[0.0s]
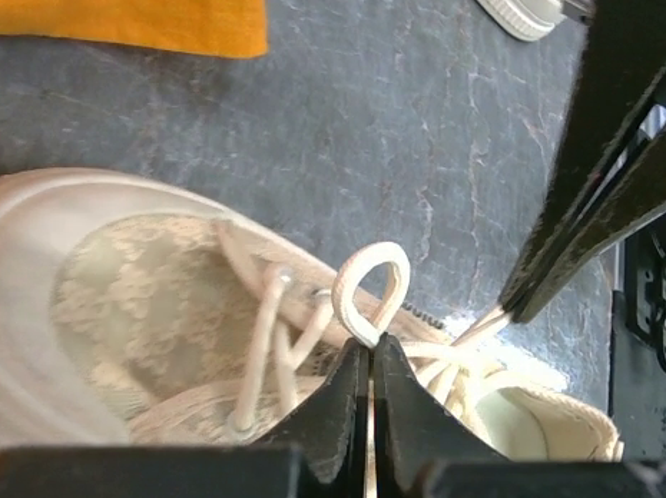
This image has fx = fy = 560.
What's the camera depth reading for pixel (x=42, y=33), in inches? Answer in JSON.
{"estimate_in": 7.9}
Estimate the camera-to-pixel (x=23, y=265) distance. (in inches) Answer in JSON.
{"estimate_in": 5.7}
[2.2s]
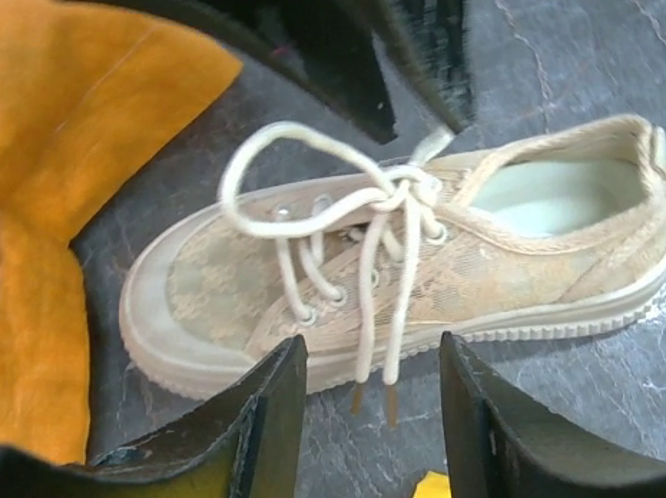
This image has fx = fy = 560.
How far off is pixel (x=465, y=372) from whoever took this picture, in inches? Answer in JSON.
{"estimate_in": 4.5}
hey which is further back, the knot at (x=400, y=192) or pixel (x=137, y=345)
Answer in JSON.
{"estimate": "pixel (x=137, y=345)"}
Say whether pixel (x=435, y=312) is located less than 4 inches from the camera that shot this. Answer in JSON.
{"estimate": false}
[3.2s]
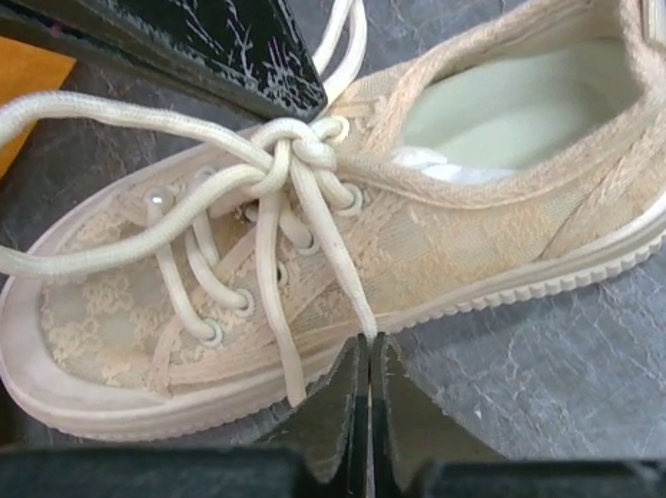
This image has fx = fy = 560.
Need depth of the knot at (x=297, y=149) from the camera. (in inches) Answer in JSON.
{"estimate_in": 5.4}
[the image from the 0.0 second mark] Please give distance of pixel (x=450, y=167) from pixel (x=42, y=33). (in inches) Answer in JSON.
{"estimate_in": 8.5}
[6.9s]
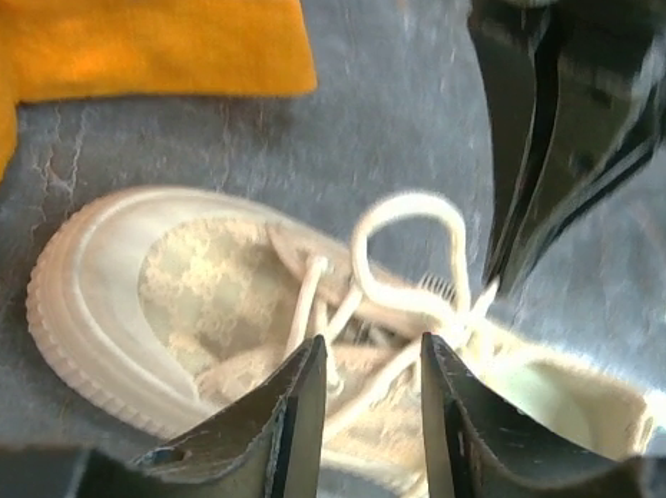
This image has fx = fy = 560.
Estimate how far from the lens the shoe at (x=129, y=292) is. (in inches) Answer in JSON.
{"estimate_in": 7.4}
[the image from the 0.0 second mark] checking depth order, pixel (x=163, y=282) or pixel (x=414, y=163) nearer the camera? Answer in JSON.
{"estimate": "pixel (x=163, y=282)"}
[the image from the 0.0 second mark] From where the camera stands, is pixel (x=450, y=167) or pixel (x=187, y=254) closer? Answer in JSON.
{"estimate": "pixel (x=187, y=254)"}
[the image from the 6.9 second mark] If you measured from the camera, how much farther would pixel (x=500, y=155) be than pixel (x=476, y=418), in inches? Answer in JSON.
{"estimate_in": 3.9}
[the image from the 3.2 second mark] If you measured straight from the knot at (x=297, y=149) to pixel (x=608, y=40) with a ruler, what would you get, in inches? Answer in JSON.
{"estimate_in": 3.8}
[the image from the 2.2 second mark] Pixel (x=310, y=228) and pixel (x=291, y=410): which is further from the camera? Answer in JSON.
{"estimate": "pixel (x=310, y=228)"}
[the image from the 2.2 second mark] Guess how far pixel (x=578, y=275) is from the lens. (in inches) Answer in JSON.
{"estimate_in": 7.8}
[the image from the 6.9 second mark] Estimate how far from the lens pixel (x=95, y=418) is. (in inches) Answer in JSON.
{"estimate_in": 8.5}
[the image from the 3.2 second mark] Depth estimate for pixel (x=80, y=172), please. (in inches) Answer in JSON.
{"estimate_in": 10.6}
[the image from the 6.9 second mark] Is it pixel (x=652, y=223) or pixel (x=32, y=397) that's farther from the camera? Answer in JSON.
{"estimate": "pixel (x=652, y=223)"}
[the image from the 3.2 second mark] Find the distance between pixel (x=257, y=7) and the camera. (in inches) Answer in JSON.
{"estimate_in": 5.2}
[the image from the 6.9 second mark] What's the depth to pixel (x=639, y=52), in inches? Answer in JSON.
{"estimate_in": 5.0}
